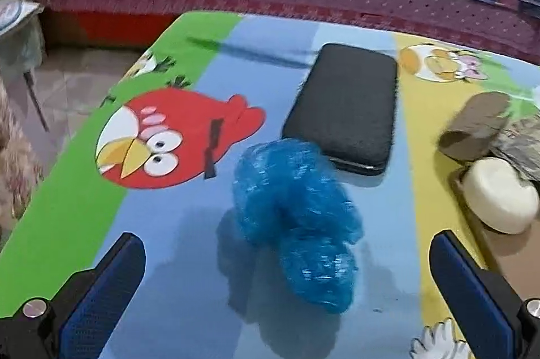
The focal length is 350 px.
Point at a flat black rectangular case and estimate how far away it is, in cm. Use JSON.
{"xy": [348, 113], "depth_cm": 26.6}
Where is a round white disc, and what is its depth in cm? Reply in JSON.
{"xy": [501, 196], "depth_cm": 19.4}
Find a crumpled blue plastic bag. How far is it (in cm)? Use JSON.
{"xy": [297, 214], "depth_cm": 16.1}
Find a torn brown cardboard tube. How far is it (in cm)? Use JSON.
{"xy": [478, 127], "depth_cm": 22.5}
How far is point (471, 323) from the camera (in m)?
0.07
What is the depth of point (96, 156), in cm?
23.9
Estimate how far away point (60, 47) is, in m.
1.40
